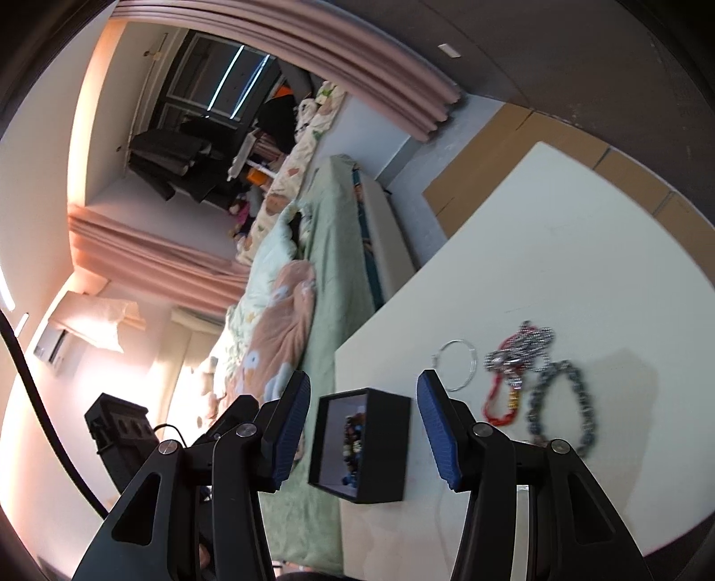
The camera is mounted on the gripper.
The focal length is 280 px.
The estimated depth of the spot at pixel (x=206, y=302) from the camera is 2185 millimetres.
The distance from the camera to the spot at pixel (x=544, y=213) is 202 millimetres.
A straight line from the spot at pixel (x=388, y=528) to the spot at pixel (x=235, y=254) would be 2362 millimetres long.
